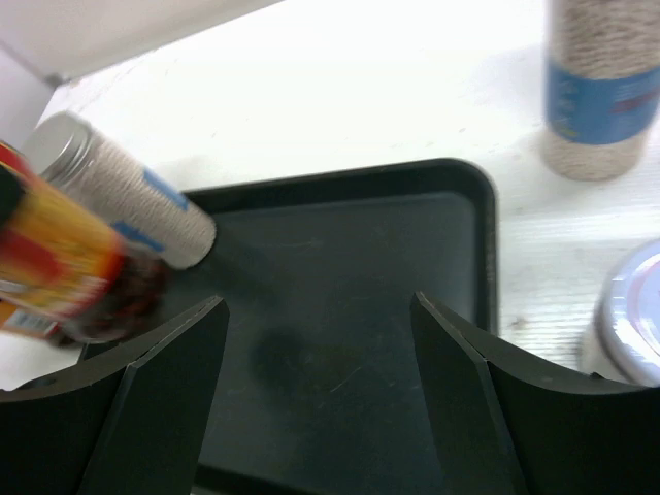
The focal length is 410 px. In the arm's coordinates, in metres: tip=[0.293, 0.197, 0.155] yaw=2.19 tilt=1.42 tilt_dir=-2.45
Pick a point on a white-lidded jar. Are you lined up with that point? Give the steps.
White-lidded jar: pixel (65, 150)
Where the gripper would land if lowered straight down: (415, 379)
Gap right in the picture ≈ -0.172 m
Gap up in the picture ≈ 0.130 m
Picture right, in the arm's axes = (cos(yaw), sin(yaw)) = (cos(2.19), sin(2.19)) = (-0.580, 0.814)
Picture up, in the arm's axes = (-sin(yaw), cos(yaw)) = (-0.814, -0.580)
Move = gap right * picture right + gap up * picture up = -0.172 * (-0.580, 0.814) + 0.130 * (-0.814, -0.580) = (-0.006, -0.215) m
Target = tip + move = (0.293, 0.197) + (-0.006, -0.215) = (0.287, -0.018) m
Length of the move = sqrt((-0.006)^2 + (-0.215)^2) = 0.215 m
Lined up (within 0.02 m)? 0.215 >= 0.02, so no
